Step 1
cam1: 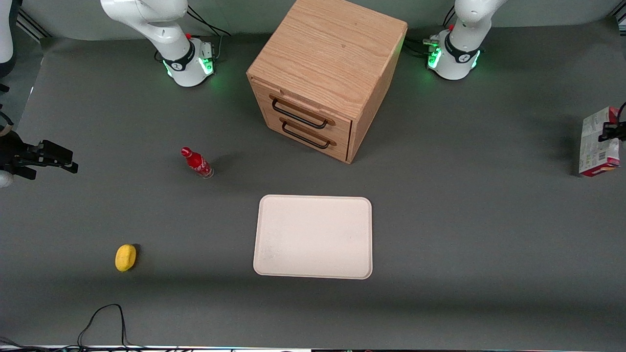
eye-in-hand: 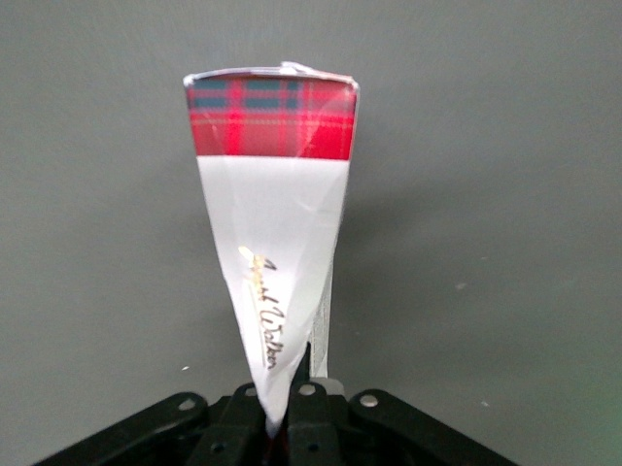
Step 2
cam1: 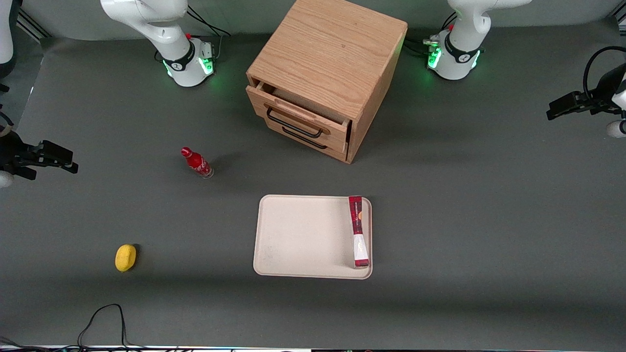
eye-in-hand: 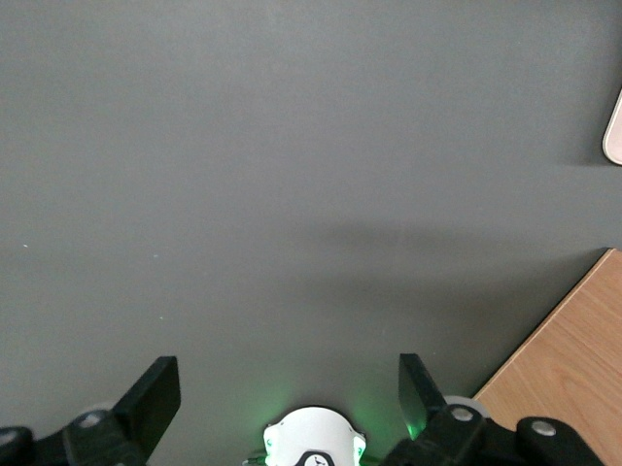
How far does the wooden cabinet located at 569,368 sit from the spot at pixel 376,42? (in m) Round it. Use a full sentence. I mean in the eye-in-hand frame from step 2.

Taking depth into account, the spot at pixel 376,42 and the wooden cabinet located at 569,368 are 0.50 metres apart.

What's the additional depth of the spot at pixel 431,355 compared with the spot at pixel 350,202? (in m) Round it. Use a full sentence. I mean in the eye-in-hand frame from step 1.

The camera's distance to the spot at pixel 431,355 is greater than its distance to the spot at pixel 350,202 by 0.04 metres.

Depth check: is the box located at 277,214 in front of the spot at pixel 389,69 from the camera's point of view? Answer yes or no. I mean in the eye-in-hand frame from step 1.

Yes

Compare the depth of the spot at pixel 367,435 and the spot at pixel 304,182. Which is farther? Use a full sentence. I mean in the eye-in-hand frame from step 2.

Comparing the spot at pixel 367,435 with the spot at pixel 304,182, the object at greater depth is the spot at pixel 367,435.

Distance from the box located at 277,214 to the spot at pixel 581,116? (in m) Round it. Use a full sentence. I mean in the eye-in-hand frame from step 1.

distance from the spot at pixel 581,116 to the box located at 277,214 is roughly 0.23 metres

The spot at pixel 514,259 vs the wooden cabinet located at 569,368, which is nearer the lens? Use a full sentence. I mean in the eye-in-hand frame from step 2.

Comparing the spot at pixel 514,259 and the wooden cabinet located at 569,368, the smaller distance from the camera belongs to the wooden cabinet located at 569,368.

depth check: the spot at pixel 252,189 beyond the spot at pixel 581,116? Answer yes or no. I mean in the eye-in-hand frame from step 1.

No

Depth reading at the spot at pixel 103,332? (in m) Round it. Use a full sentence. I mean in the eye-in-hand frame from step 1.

The spot at pixel 103,332 lies at roughly 0.27 metres from the camera.

